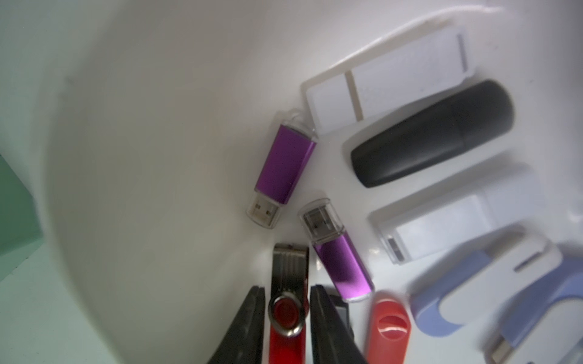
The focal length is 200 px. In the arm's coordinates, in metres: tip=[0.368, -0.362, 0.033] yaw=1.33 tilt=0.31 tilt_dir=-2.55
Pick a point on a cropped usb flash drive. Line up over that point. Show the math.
Cropped usb flash drive: pixel (288, 311)
Where the gripper would land: (289, 295)
Offset right in the picture ≈ 0.002 m
Offset up in the picture ≈ 0.000 m
Picture right, in the arm's axes = (cos(yaw), sin(yaw)) = (cos(1.33), sin(1.33)) = (0.238, 0.971)
Picture up, in the arm's axes = (-sin(yaw), cos(yaw)) = (-0.971, 0.238)
Move = offset right × picture right + offset up × picture up = 0.002 × (0.238, 0.971) + 0.000 × (-0.971, 0.238) = (0.000, 0.002) m
Target = tip + move = (0.368, -0.362) + (0.000, 0.002) = (0.368, -0.360) m
Length of the move = √(0.000² + 0.002²) = 0.002 m
Already lined up (within 0.02 m)? 0.002 < 0.02, so yes
